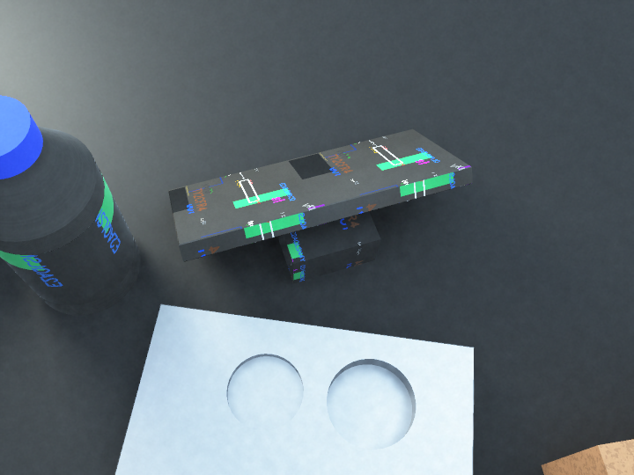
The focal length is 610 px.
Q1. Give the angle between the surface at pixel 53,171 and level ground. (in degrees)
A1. 58

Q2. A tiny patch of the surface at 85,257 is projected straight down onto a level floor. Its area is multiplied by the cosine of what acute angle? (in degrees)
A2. 90

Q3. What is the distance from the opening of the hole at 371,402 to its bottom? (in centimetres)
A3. 1.0

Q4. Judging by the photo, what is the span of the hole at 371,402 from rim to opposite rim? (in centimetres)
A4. 4.3

